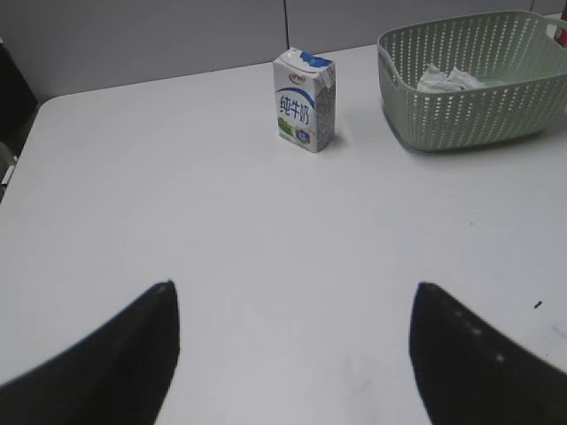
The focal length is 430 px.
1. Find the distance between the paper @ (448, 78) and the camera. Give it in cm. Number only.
60.2
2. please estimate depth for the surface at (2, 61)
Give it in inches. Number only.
24.2
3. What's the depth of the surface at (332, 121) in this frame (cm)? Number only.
53.0
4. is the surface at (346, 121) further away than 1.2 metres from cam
no
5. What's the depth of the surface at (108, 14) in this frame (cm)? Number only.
60.0
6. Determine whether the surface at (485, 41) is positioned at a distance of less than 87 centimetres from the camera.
yes
